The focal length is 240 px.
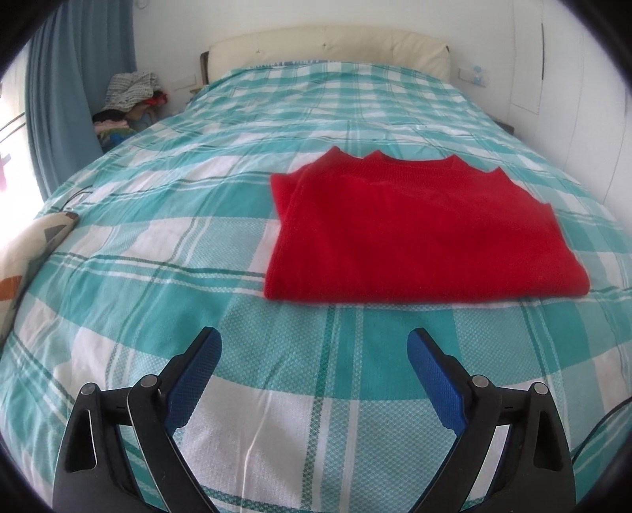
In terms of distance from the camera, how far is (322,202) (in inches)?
10.13

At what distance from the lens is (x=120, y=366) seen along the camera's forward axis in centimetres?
13.3

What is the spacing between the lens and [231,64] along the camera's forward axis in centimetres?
116.7

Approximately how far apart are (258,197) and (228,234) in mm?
69

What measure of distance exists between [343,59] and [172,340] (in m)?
1.592

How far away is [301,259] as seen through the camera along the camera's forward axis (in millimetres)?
204

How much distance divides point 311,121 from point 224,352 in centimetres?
61.2

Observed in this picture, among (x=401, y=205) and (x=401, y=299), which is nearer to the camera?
(x=401, y=299)

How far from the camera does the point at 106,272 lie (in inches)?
8.33

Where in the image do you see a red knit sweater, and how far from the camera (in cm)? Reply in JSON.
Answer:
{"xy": [415, 233], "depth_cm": 21.5}

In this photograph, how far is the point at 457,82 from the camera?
3.856 ft

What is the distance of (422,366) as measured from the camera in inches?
3.64

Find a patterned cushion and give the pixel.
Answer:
(28, 253)

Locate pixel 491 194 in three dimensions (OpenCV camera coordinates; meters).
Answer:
(0.244, -0.093, 0.261)

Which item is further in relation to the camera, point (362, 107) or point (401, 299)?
point (362, 107)

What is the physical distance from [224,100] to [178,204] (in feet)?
3.698

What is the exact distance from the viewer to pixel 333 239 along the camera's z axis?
220 mm

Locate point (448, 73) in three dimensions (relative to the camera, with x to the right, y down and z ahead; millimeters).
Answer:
(878, -1222, 1040)
